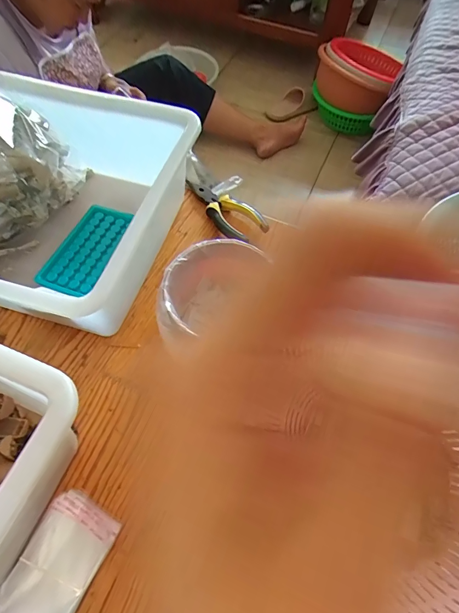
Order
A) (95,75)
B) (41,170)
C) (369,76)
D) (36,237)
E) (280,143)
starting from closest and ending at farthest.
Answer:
1. (41,170)
2. (36,237)
3. (95,75)
4. (369,76)
5. (280,143)

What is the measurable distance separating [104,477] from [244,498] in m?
0.135

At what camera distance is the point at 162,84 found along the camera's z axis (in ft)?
4.048

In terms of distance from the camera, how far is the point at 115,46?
1.612 meters

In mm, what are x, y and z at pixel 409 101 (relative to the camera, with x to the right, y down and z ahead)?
(393, -447, 809)

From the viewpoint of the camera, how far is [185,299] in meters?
0.416

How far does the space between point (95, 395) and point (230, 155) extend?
1.135 meters

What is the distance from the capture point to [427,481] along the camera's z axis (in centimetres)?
35.4

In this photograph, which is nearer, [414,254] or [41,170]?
[41,170]

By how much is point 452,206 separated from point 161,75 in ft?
3.508

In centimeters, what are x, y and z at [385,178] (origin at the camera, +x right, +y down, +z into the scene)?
(30.5, -25.0, 72.6)

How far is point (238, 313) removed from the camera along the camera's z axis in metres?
0.423

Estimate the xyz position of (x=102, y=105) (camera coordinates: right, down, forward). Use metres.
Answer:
(-0.155, -0.245, 0.453)

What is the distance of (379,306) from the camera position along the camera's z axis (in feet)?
1.213

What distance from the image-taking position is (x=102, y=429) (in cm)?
37.5

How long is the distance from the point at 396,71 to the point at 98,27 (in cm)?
125.4

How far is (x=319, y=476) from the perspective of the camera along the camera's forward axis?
37.1cm

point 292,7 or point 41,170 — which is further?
point 292,7

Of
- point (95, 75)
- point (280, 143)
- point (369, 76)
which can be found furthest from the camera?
point (280, 143)

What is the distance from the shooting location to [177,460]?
1.228 feet

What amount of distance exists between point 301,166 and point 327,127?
0.601 ft

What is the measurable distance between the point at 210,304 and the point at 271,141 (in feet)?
3.551
